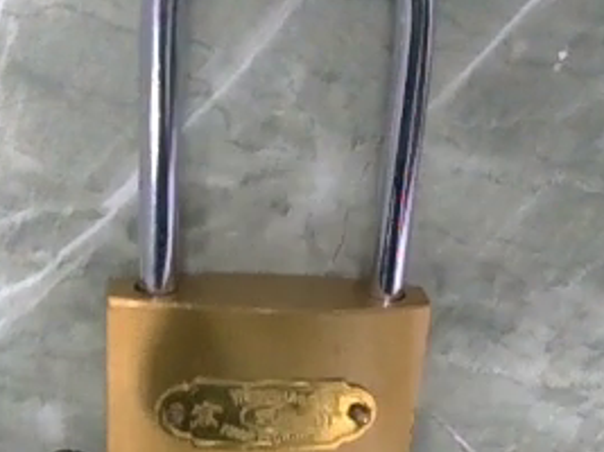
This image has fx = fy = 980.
The distance between the lens and the spot at pixel [367, 71] is 0.17 meters.
The spot at pixel [231, 441] lies at roughly 0.17 meters from the camera.
distance from the spot at pixel [367, 71] to the spot at pixel [584, 290] is roughly 0.06 meters
As the crow flies, the spot at pixel [480, 288] to the spot at pixel [311, 80] is 0.05 meters.
The distance between the camera and the spot at pixel [32, 294] comes out to 0.18 meters.
The segment joining the spot at pixel [123, 297] and the spot at pixel [32, 294] has a length of 0.02 meters.
